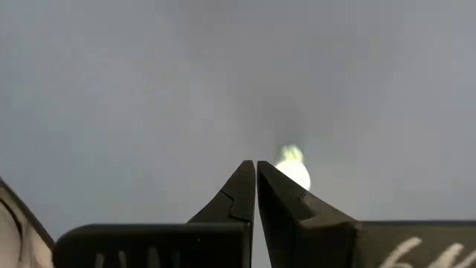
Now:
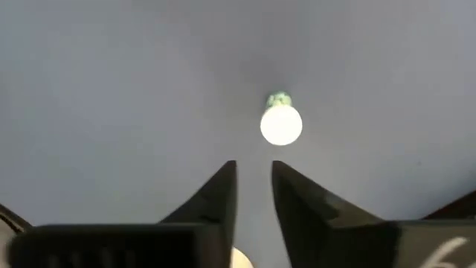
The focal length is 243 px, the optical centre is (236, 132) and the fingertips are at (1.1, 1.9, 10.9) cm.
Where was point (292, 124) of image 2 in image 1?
[301, 176]
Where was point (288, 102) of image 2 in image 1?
[300, 157]
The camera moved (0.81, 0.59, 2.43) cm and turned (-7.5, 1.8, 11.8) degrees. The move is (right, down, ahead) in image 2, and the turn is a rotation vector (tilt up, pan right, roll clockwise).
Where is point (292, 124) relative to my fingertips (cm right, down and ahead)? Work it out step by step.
Same point in image 1: (301, 176)
Lens distortion: small
With the camera's turn undone = (301, 176) rotated by (7.5, -1.8, -11.8) degrees = (296, 131)
Shift in y = 131 - 124 = 7 px, too small to triangulate
Depth by eye ≈ 15.4 cm
Right of the camera = (x - centre x) · depth / focal length = (292 - 236) · 15.4 / 243 = 3.5 cm
Down from the camera = (y - centre y) · depth / focal length = (124 - 132) · 15.4 / 243 = -0.5 cm
From the fingertips = (right, down, depth) - fingertips = (3.5, -0.5, 15.4) - (1.1, 1.9, 10.9) = (2.4, -2.4, 4.5) cm
Between the fingers? no
